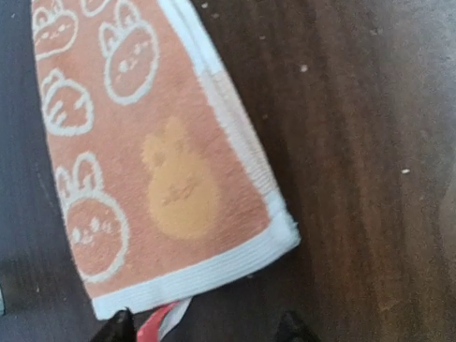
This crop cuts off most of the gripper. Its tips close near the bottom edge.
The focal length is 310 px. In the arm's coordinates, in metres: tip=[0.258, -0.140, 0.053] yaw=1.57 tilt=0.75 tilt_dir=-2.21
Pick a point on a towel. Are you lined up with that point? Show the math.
Towel: at (171, 200)
Spot straight below the gripper: (265, 285)
Offset right in the picture ≈ -0.043 m
Offset up in the picture ≈ 0.035 m
Picture right, in the arm's axes = (cos(yaw), sin(yaw)) = (cos(1.57), sin(1.57)) = (0.001, 1.000)
Picture up, in the arm's axes = (-sin(yaw), cos(yaw)) = (-1.000, 0.001)
Move = offset right × picture right + offset up × picture up = -0.043 × (0.001, 1.000) + 0.035 × (-1.000, 0.001) = (-0.035, -0.043) m
Goal = tip + move = (0.258, -0.140) + (-0.035, -0.043) = (0.223, -0.183) m
Length of the move = √((-0.035)² + (-0.043)²) = 0.055 m
Lined up (within 0.02 m)? 0.055 ≥ 0.02, so no
